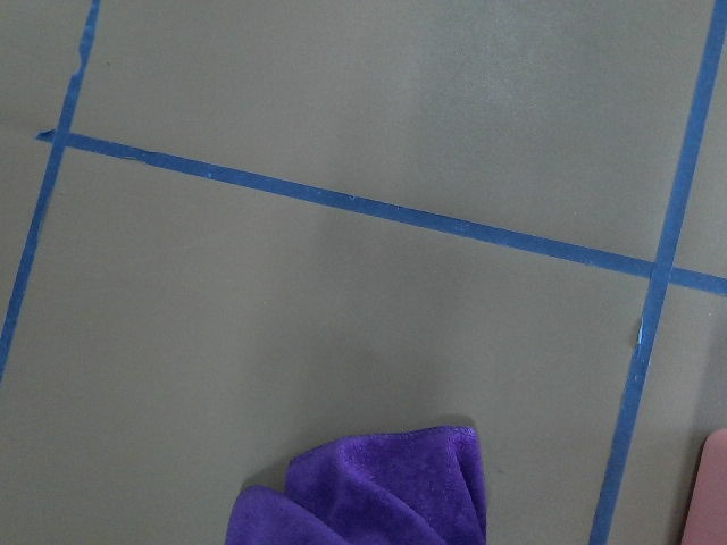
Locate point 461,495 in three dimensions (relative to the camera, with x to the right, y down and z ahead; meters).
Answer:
(0.053, 0.124, 0.289)

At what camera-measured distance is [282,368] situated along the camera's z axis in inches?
13.03

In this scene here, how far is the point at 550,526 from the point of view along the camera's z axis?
306 millimetres

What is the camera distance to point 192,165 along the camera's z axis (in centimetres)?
34.6

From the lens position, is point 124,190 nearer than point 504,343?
No

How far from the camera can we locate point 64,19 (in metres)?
0.364

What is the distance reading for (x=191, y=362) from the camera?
13.30 inches

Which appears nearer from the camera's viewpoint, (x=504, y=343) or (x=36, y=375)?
(x=504, y=343)

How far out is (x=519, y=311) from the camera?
0.315 metres

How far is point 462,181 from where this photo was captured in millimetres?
324

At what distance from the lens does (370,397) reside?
1.062 ft

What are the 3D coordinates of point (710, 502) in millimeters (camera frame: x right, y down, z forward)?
(182, 122, 275)

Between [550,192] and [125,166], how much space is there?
275 millimetres

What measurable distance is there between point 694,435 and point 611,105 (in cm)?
19.9

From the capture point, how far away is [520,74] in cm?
32.4

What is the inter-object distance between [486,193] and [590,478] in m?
0.178

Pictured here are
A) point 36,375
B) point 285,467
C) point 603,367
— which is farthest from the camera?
point 36,375

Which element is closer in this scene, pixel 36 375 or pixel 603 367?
pixel 603 367

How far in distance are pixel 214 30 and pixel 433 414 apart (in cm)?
28.8

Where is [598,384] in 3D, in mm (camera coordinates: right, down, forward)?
(136, 66, 307)

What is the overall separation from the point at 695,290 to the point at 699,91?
11.8 centimetres

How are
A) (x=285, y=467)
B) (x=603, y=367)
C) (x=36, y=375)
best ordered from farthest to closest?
(x=36, y=375), (x=285, y=467), (x=603, y=367)
